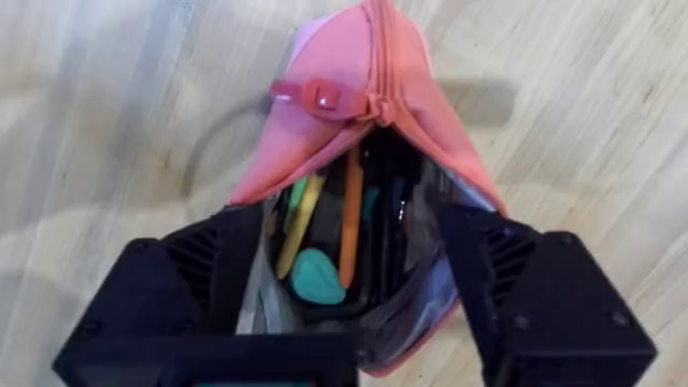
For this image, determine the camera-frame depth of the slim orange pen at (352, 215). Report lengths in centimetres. 24.2 centimetres
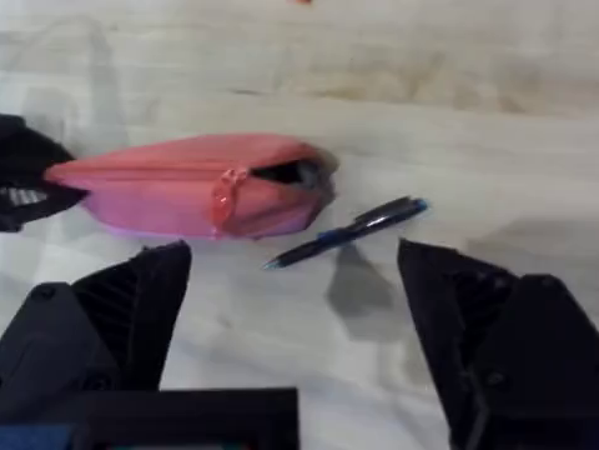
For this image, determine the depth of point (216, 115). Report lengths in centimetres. 42.3 centimetres
